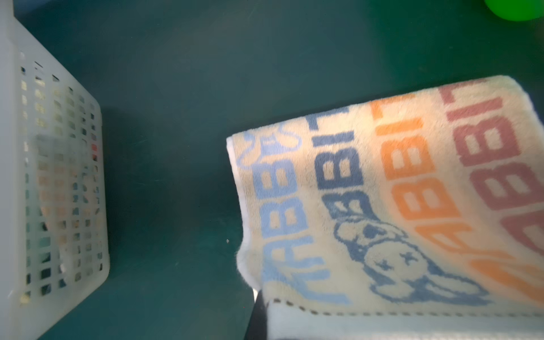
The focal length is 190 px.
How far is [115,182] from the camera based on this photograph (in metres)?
0.216

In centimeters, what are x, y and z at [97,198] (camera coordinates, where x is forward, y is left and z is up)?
(19.2, 17.3, -1.1)

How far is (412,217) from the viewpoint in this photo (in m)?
0.170

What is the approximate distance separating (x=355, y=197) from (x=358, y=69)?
5.05 inches

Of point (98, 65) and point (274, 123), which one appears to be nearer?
point (274, 123)

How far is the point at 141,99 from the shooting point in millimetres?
221

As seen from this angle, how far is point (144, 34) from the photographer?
22.7cm

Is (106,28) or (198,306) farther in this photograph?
(106,28)

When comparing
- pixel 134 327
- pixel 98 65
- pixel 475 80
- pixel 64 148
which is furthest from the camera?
pixel 98 65

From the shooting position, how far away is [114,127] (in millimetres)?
221

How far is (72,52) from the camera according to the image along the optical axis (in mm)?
234

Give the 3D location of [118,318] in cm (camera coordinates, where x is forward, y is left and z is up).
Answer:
(20.5, 16.2, -13.3)

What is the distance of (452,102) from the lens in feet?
0.600

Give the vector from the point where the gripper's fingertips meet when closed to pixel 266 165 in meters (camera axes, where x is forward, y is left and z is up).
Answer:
(0.092, 0.001, 0.069)

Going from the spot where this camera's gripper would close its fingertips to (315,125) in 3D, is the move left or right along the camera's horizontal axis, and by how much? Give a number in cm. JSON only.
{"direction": "right", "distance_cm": 4.8}

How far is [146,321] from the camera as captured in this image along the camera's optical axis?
0.661 feet

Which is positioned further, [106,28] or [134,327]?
[106,28]

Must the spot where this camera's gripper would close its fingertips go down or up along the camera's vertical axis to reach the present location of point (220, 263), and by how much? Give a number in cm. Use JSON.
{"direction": "down", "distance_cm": 2.5}

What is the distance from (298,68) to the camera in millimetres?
207

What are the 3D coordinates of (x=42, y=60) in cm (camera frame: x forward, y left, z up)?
(14.8, 17.6, 9.2)

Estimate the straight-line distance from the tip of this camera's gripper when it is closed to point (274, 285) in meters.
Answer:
0.006

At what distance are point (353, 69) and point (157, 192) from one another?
24.6 cm

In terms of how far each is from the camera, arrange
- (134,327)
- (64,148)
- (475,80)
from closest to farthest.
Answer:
1. (64,148)
2. (475,80)
3. (134,327)

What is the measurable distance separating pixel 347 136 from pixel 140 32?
266 millimetres

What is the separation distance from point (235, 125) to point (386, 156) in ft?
0.507

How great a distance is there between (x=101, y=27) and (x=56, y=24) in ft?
0.204

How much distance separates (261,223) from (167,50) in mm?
219
